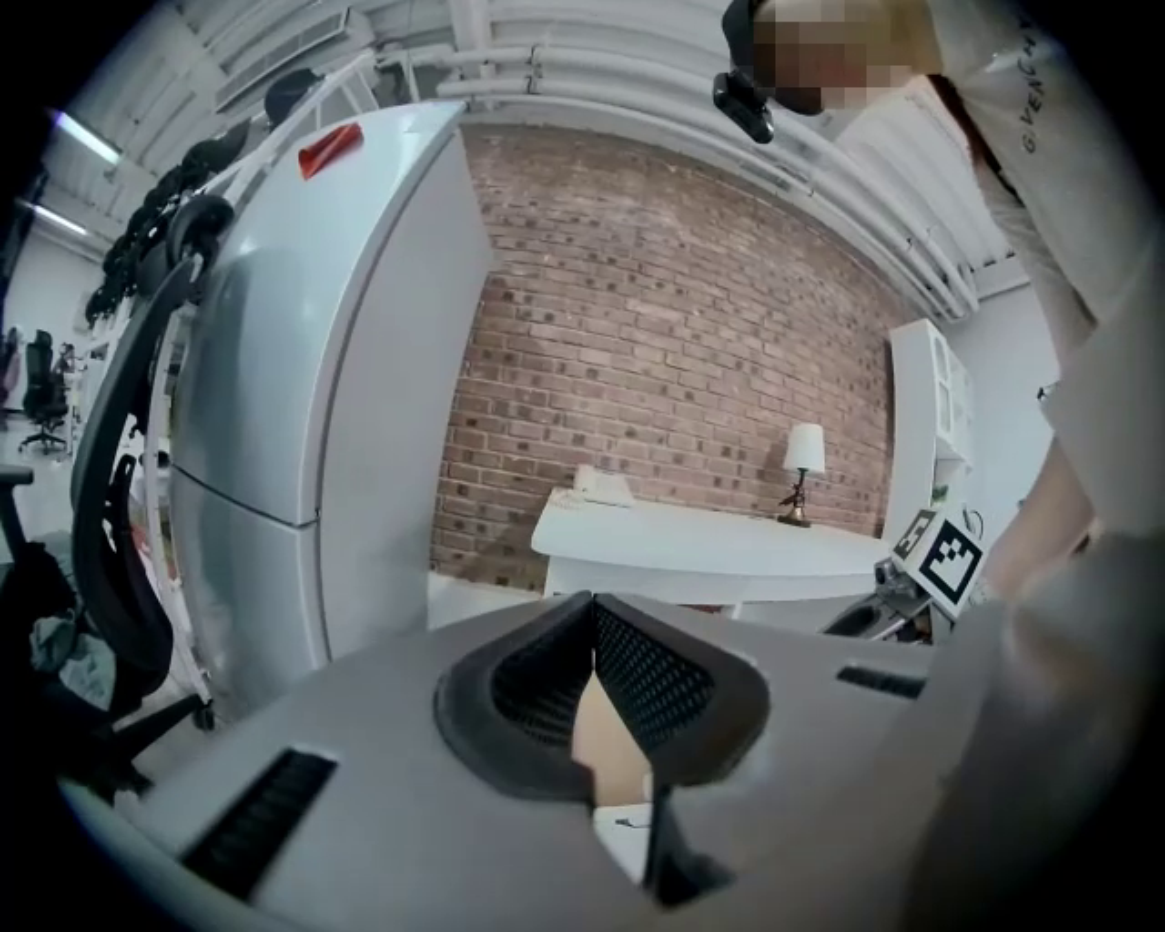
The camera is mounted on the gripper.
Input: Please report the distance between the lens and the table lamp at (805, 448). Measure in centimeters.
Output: 83.5 cm
